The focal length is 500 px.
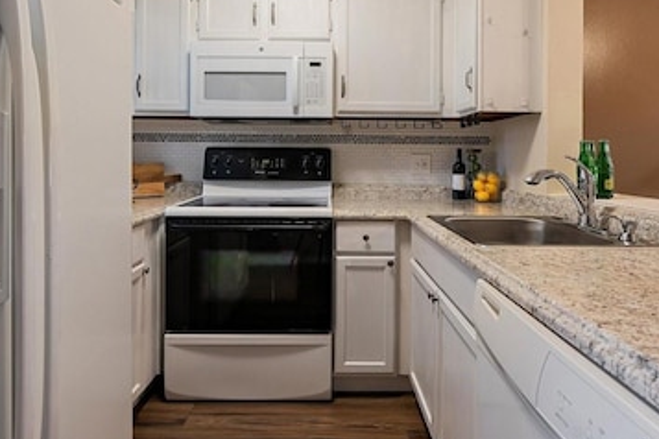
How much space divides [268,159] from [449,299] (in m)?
1.52

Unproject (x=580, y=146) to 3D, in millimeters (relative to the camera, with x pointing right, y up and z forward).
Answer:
(1034, 304, 2004)

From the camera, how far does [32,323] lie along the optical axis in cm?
90

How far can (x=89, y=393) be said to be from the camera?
132 centimetres

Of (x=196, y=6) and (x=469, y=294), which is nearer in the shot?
(x=469, y=294)

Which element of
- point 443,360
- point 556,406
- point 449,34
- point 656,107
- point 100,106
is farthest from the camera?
point 656,107

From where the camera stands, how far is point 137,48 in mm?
2584

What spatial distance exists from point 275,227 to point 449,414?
105cm

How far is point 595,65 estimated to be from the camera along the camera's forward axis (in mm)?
3256

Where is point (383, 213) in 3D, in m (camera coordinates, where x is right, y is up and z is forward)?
(0.25, 0.04, 2.32)

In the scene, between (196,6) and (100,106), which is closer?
(100,106)

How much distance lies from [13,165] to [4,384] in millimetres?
376

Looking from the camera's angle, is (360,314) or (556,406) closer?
(556,406)

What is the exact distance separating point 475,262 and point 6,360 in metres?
0.95

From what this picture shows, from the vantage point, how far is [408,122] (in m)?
2.87

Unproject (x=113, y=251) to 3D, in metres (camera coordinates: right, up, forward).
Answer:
(-0.59, -0.08, 1.41)

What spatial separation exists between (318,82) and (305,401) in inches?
60.8

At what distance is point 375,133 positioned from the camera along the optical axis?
2.90 metres

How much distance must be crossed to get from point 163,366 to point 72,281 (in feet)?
4.40

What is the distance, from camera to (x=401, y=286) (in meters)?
2.37

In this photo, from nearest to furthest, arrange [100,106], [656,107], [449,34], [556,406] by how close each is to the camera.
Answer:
[556,406], [100,106], [449,34], [656,107]

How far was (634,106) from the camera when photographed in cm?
328

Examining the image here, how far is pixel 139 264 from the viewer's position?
6.98ft
